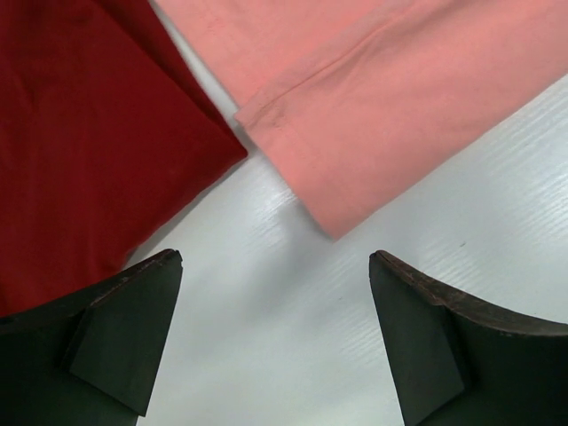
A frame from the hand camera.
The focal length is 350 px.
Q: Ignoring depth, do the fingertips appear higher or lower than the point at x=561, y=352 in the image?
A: In the image, the fingertips appear higher than the point at x=561, y=352.
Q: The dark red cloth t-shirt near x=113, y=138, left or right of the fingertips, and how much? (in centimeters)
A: Should be 10 centimeters to the left.
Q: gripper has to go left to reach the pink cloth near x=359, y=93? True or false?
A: False.
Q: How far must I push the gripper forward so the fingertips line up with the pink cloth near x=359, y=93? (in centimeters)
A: Looks like 10 centimeters.
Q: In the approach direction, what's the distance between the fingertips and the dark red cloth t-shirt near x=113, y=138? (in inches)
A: About 4 inches.
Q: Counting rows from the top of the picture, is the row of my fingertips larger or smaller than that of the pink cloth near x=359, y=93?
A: The row number is larger for the fingertips.
